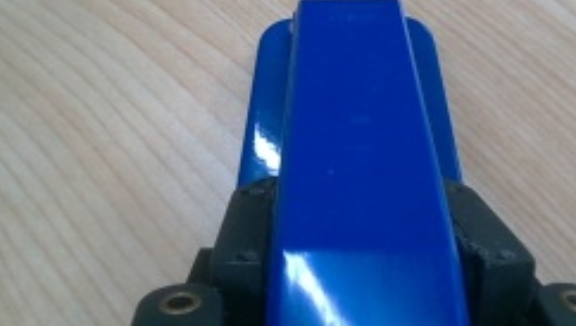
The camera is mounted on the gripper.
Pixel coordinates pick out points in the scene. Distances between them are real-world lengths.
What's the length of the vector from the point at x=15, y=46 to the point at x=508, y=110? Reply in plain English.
Straight-line distance, the point at x=15, y=46 to the point at x=508, y=110: 14.8 cm.
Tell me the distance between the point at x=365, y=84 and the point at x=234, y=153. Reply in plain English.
The distance separating the point at x=365, y=84 and the point at x=234, y=153 is roughly 5.6 cm.
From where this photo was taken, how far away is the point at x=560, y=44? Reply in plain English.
The point at x=560, y=44 has a depth from the camera of 14.9 cm.
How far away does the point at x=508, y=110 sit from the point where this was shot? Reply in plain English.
The estimated depth of the point at x=508, y=110 from the camera is 13.9 cm.
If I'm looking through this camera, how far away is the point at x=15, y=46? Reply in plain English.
The distance between the lens and the point at x=15, y=46 is 16.5 cm.
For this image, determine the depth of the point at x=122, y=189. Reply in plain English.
Along the camera's viewing axis, the point at x=122, y=189 is 13.6 cm out.
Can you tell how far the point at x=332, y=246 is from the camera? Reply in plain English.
The distance between the lens and the point at x=332, y=246 is 6.9 cm.
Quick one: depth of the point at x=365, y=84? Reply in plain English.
Relative to the camera, the point at x=365, y=84 sits at a depth of 9.2 cm.
